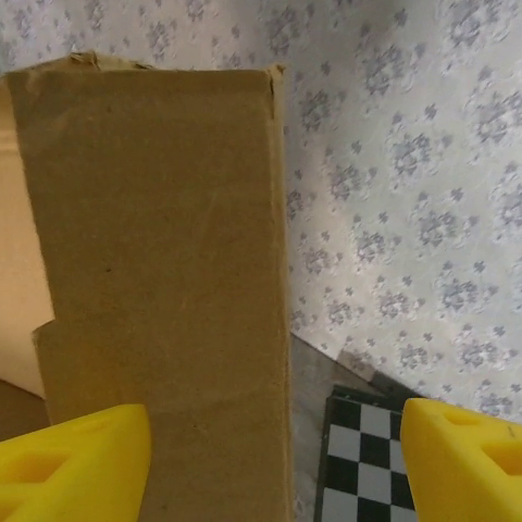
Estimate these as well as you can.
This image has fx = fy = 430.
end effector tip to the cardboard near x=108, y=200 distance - 6.0 centimeters
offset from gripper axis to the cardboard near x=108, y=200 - 3.6 centimeters to the left / 4.5 centimeters up
